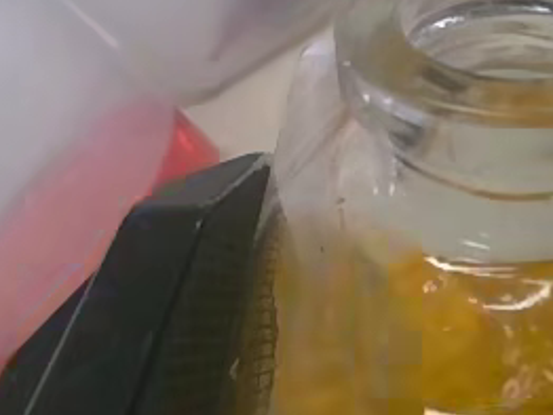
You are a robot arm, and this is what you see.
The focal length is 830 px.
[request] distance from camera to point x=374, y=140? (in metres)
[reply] About 0.086 m.
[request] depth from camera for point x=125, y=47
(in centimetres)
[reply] 45.0 cm from the camera.
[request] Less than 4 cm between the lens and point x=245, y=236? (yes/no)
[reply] No
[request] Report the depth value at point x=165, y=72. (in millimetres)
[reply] I'd estimate 459 mm.
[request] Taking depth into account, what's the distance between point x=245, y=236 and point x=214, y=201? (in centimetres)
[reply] About 0.7 cm apart.
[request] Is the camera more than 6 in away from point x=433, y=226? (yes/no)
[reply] No
